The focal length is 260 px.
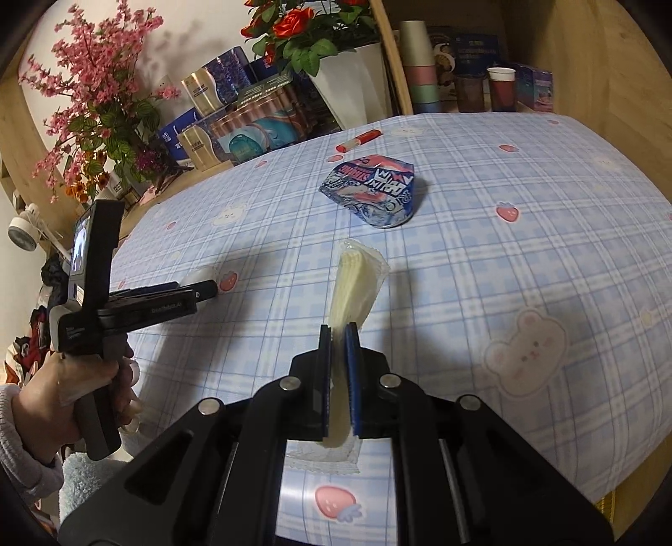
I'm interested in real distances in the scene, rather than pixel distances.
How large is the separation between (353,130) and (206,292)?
1.328 ft

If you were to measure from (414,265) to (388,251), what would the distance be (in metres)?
0.03

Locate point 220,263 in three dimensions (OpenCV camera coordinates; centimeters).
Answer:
(-14.2, -0.7, 29.5)

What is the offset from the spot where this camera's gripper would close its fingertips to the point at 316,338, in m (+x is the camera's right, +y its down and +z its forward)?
(-0.016, 0.015, 0.060)

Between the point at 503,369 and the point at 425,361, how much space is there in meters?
0.05

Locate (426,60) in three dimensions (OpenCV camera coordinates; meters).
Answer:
(0.179, -0.417, 0.368)

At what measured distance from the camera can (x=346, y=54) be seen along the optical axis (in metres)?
0.36

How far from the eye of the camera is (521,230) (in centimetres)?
19.1

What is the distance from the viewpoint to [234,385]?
7.10 inches

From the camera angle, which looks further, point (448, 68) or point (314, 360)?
point (448, 68)

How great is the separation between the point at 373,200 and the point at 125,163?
1.20m

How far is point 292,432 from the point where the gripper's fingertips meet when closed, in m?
0.07

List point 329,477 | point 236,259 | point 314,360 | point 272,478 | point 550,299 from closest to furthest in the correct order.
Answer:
point 272,478, point 314,360, point 329,477, point 550,299, point 236,259

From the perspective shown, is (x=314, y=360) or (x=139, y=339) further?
(x=139, y=339)

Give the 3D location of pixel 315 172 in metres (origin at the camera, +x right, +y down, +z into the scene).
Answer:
(-0.032, -0.146, 0.372)

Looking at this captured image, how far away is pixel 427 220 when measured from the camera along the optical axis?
0.24 metres

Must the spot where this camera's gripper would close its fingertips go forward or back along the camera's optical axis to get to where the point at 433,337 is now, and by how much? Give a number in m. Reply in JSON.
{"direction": "forward", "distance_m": 0.032}

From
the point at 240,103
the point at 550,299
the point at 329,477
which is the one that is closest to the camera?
the point at 329,477

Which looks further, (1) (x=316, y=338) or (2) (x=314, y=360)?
(1) (x=316, y=338)

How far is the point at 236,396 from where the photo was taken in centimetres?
17.4

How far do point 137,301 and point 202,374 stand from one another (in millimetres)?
89

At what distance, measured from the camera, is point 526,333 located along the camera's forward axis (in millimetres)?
137

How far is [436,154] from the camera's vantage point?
1.034 ft

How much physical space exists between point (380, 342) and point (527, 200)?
0.21m

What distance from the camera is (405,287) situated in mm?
195

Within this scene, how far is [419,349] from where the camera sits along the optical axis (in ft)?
0.52

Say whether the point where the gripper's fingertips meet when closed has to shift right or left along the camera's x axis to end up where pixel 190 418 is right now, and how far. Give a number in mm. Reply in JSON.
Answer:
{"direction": "left", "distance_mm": 42}
